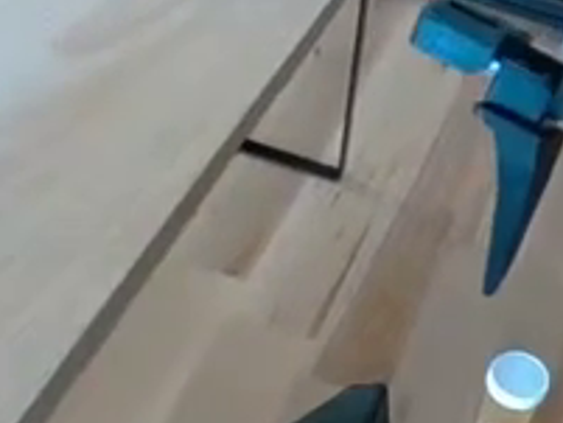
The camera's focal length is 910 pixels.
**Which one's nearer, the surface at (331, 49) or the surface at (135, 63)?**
surface at (135, 63)

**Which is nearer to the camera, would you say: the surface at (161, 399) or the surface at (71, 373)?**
surface at (71, 373)

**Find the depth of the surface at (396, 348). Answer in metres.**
0.461

